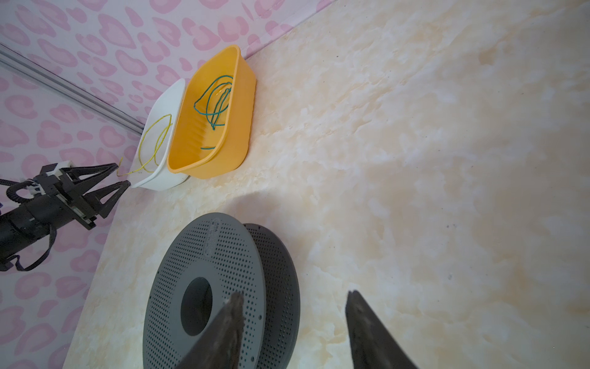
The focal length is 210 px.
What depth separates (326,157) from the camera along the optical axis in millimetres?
284

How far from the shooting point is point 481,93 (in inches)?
8.30

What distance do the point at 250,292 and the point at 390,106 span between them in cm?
25.7

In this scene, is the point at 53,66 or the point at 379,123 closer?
the point at 379,123

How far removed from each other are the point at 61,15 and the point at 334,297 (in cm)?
76.7

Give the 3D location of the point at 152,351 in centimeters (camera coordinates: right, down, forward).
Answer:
(-16.6, 18.3, 24.2)

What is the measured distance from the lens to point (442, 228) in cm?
19.1

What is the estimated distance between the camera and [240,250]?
22.2 centimetres

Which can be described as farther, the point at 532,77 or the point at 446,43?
the point at 446,43

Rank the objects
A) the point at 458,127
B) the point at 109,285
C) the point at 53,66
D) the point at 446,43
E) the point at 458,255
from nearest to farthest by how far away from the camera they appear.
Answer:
1. the point at 458,255
2. the point at 458,127
3. the point at 446,43
4. the point at 109,285
5. the point at 53,66

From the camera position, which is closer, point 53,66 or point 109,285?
point 109,285

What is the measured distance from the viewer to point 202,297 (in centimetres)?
26.7

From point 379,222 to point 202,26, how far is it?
0.541 m

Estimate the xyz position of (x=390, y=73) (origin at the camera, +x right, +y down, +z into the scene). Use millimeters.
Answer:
(129, -139, 273)

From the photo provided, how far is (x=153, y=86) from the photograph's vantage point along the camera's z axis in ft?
2.040

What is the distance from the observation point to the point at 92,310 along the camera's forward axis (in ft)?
1.632

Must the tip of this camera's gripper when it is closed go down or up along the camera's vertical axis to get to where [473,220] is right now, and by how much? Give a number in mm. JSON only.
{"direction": "up", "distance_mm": 22}

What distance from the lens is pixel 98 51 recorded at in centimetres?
52.9

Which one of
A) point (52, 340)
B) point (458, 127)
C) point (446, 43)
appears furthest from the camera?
point (52, 340)

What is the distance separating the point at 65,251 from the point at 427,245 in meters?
0.865

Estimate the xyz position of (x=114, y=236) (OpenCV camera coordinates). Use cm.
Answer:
(-49.1, 13.1, 56.5)

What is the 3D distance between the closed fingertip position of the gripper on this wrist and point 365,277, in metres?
0.144

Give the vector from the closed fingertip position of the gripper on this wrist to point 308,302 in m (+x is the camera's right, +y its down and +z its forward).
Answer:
(0.019, 0.073, 0.139)

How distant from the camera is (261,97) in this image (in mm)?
408

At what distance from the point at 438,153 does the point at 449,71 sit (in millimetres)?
96

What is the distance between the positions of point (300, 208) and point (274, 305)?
0.112 m

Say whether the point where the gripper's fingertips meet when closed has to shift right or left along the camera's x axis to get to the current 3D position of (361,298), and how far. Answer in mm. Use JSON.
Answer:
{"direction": "right", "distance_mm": 30}
